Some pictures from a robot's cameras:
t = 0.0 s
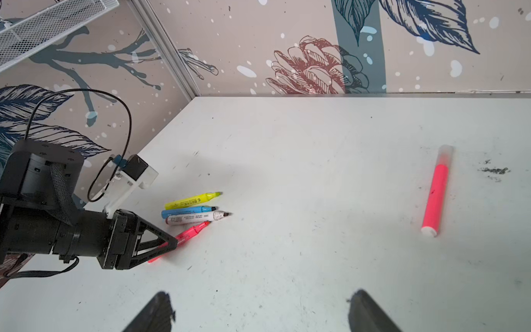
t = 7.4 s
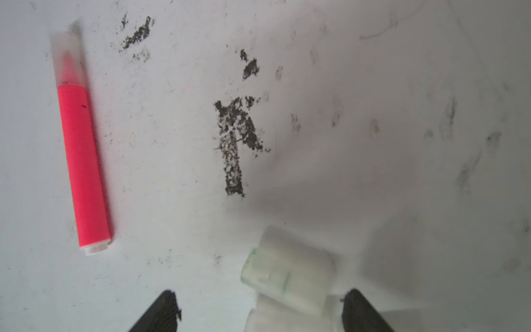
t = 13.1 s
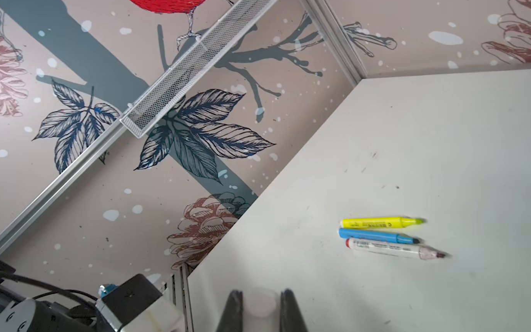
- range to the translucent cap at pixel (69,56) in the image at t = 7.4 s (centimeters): 16.6
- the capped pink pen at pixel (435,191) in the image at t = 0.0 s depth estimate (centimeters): 32.4
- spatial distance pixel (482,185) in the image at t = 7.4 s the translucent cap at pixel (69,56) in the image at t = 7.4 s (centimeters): 23.2
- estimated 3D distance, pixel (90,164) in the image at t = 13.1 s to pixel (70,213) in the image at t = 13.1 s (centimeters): 13.1
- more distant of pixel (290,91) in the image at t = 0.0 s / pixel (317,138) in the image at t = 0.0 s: pixel (290,91) in the image at t = 0.0 s
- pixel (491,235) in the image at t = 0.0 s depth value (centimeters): 28.5
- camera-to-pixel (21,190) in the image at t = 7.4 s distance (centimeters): 19.3
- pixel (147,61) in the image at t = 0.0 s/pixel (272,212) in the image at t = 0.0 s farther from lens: pixel (147,61) in the image at t = 0.0 s
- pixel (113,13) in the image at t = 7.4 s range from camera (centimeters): 16.1
